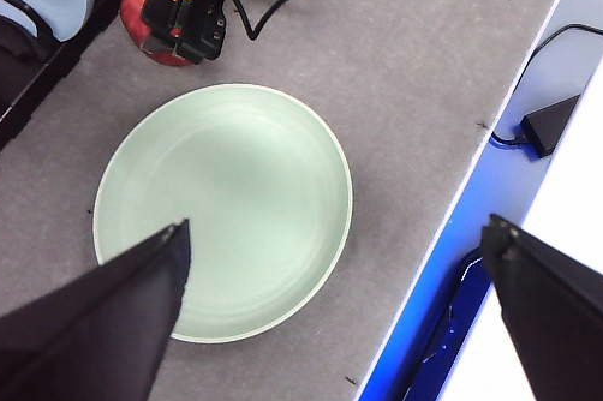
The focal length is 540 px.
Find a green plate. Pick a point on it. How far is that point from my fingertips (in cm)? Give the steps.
Where the fingertips would meet: at (337, 234), depth ≈ 13.3 cm
Green plate: at (237, 159), depth ≈ 45.3 cm
Forward = object depth - fingertip depth = 45.3 - 13.3 = 32.0 cm
Right of the fingertips ≈ -8.4 cm
Down from the fingertips ≈ 0.2 cm
Total distance = √(forward² + right² + down²) = √(32.0² + (-8.4)² + 0.2²) = 33.1 cm
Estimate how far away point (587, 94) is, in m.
0.448
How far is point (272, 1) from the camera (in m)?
0.513
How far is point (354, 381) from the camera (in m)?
0.389
